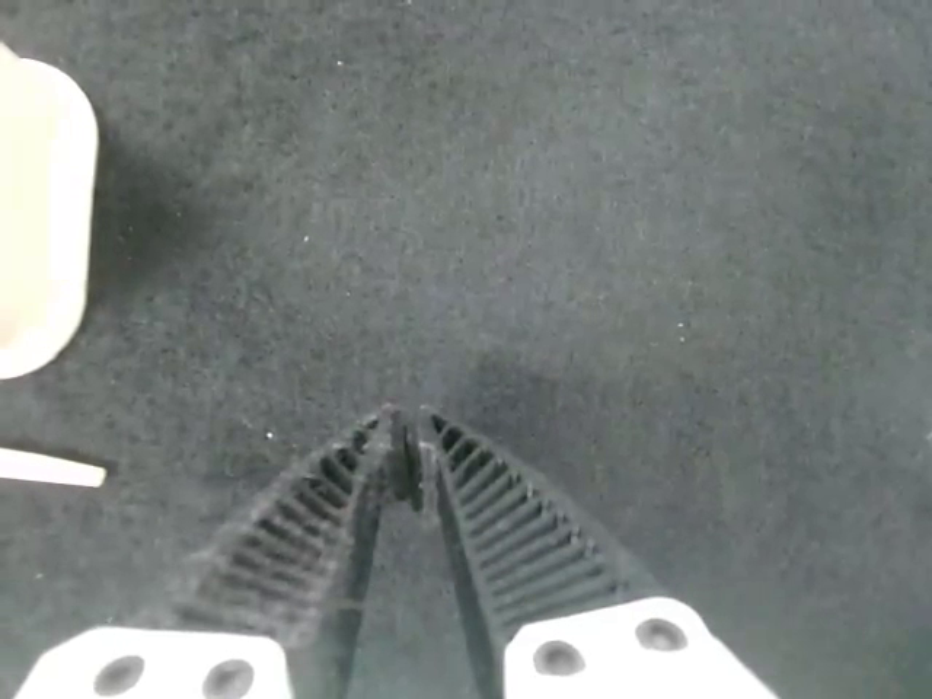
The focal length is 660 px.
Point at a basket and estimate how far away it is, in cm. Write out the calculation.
Location: (37, 219)
Opposite edges: (49, 66), (49, 361)
Apparent size = 361 − 66 = 295 px
Actual size ≈ 6.6 cm
Distance = focal length × actual size / apparent size = 660 × 6.6 / 295 = 14.8 cm
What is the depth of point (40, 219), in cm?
14.3
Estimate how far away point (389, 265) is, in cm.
14.8
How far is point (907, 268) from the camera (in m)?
0.153
